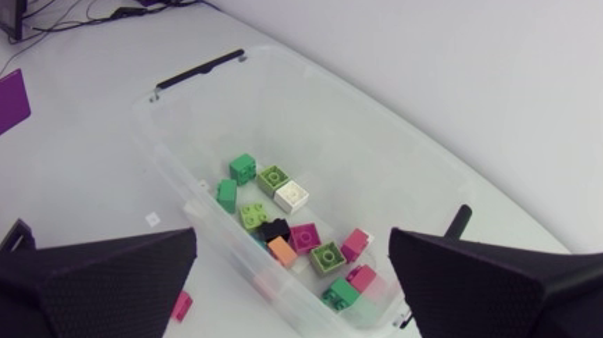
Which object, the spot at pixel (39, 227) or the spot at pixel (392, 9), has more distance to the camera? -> The spot at pixel (392, 9)
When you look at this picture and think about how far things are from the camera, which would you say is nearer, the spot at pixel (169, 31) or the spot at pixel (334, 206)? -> The spot at pixel (334, 206)
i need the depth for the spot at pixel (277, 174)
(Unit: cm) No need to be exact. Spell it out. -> Forty-three centimetres
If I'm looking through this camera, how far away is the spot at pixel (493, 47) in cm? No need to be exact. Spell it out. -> Forty-one centimetres
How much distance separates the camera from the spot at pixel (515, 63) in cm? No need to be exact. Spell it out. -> Forty centimetres
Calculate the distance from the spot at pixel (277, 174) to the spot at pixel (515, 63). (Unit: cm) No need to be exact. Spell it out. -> Forty-one centimetres
